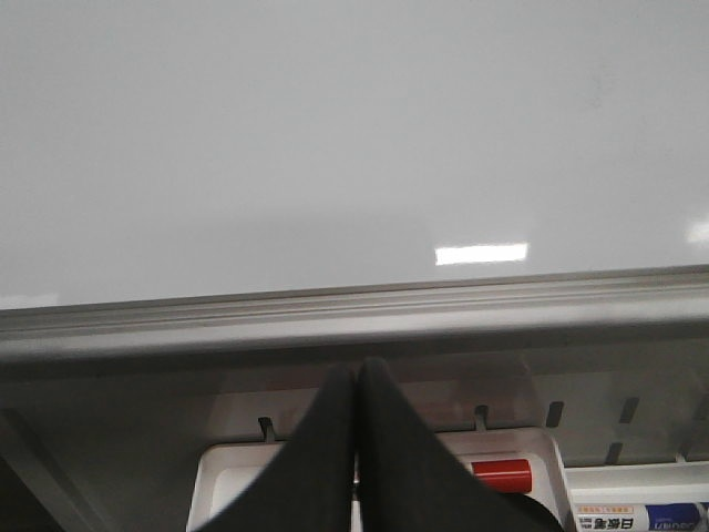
Q: Looking at this photo, what's the depth of the point at <623, 38> (centimeters)?
A: That's 18.8 cm.
Q: From where this photo was taken, how far away is the point at <482, 249> (centimeters)?
A: 19.2 cm from the camera.
Q: The point at <626, 237> from the point at <318, 149>, distance (centimeters)?
A: About 11.2 cm.
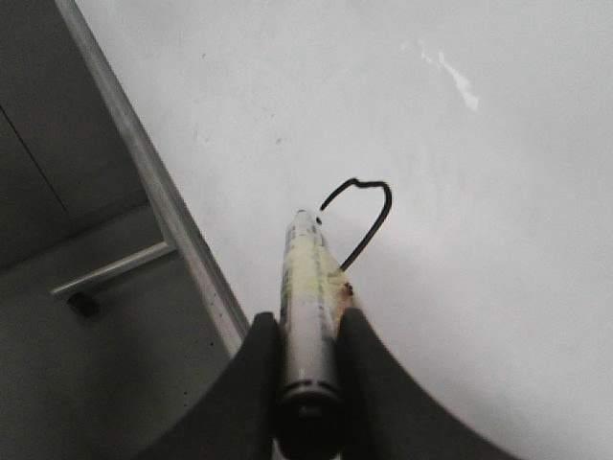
Q: Looking at this photo, what's the depth of the point at <285, 174> (centimeters)?
A: That's 22.7 cm.
Q: From where this photo was taken, how far away is the point at <178, 338> (centimeters)?
A: 115.4 cm from the camera.
Q: The point at <285, 174> from the point at <448, 338>, distance (centimeters)?
A: About 10.6 cm.
